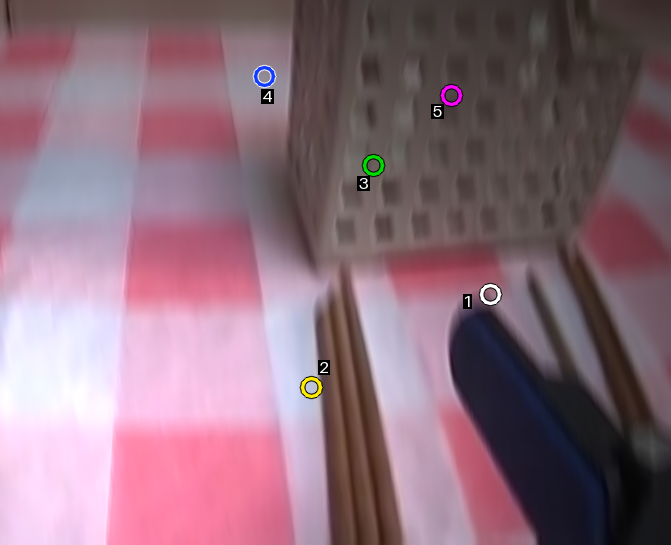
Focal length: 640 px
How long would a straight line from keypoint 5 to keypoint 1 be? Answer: Between keypoint 5 and keypoint 1, the distance is 9.4 cm.
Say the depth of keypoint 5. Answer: Keypoint 5 has a depth from the camera of 23.5 cm.
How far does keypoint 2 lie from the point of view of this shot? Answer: Looking through the camera, keypoint 2 is about 23.6 cm away.
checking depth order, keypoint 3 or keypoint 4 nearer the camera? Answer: Looking at keypoint 3 and keypoint 4, the camera sits closer to keypoint 3.
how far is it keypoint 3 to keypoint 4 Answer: Taking depth into account, keypoint 3 and keypoint 4 are 21.1 cm apart.
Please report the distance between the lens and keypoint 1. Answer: Relative to the camera, keypoint 1 sits at a depth of 28.6 cm.
